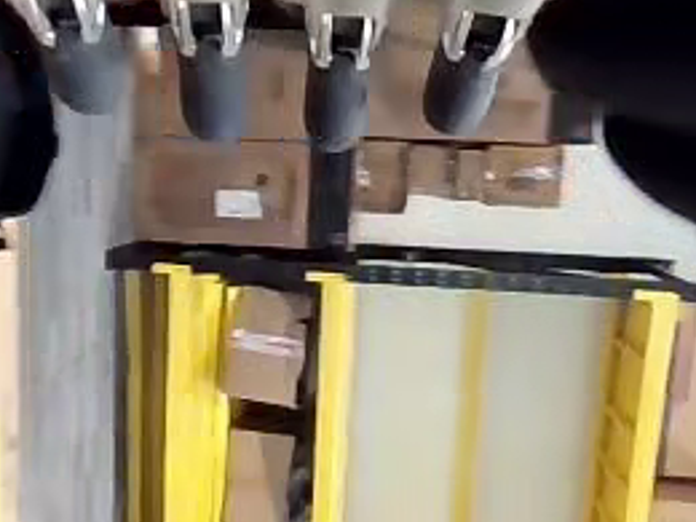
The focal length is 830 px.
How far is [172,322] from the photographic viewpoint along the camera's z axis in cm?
177.7

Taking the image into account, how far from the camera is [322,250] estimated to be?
6.150ft

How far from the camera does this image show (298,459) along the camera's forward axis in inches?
77.11

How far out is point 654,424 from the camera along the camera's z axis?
6.022ft

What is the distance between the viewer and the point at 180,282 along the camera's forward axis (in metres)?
1.767

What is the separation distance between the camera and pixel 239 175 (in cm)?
185.8

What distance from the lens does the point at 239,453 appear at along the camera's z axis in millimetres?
1893
